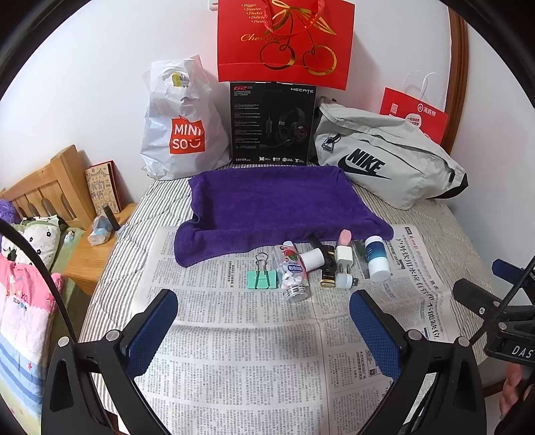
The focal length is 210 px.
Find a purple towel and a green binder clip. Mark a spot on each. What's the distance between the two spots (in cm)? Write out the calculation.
Purple towel: pixel (244, 209), depth ≈ 41.0 cm
Green binder clip: pixel (260, 278), depth ≈ 29.5 cm
Difference in the image plane ≈ 11.9 cm
Depth difference = 41.0 − 29.5 = 11.5 cm
Total distance = √(difference in the image plane² + depth difference²) = √(11.9² + 11.5²) = 16.5 cm
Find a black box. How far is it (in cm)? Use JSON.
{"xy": [272, 115], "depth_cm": 45.2}
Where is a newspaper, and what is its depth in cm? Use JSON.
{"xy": [244, 361], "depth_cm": 20.9}
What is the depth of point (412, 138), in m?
0.35
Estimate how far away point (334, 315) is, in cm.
25.5
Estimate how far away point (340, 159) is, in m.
0.48
